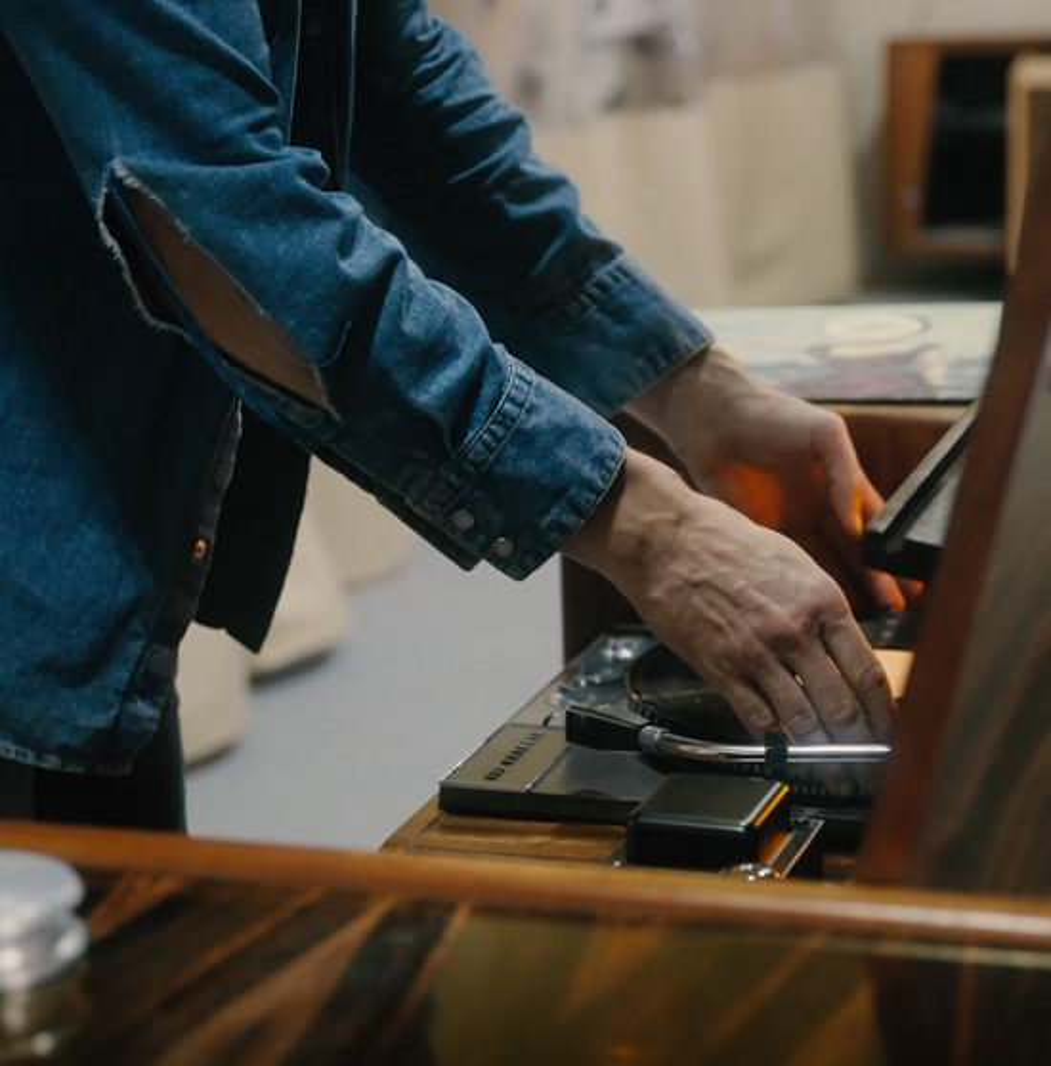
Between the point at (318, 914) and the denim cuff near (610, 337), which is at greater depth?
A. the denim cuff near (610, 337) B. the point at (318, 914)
A
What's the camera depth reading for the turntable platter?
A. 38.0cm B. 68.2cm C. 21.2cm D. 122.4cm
D
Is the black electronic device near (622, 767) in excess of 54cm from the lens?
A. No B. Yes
B
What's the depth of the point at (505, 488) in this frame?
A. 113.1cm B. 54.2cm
A
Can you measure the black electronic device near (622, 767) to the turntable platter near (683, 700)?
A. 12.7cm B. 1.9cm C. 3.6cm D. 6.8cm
D
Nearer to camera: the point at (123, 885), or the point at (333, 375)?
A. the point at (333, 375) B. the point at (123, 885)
B
